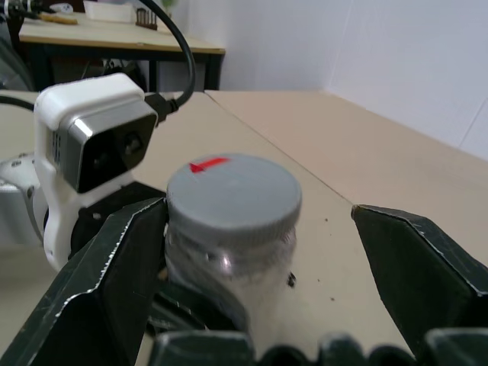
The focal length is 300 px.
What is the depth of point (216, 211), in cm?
9.6
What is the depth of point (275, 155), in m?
0.453
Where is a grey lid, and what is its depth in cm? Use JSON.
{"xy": [241, 200], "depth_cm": 10.1}
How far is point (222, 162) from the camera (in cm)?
12.9
